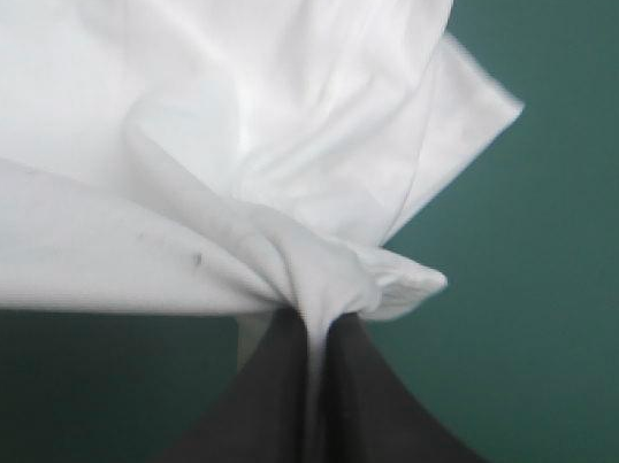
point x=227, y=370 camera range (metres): 0.26
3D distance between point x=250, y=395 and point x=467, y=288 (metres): 0.20
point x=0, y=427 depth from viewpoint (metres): 0.26
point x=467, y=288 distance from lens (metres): 0.26
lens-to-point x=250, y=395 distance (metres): 0.09
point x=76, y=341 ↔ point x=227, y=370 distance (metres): 0.07
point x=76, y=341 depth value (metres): 0.26
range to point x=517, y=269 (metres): 0.26
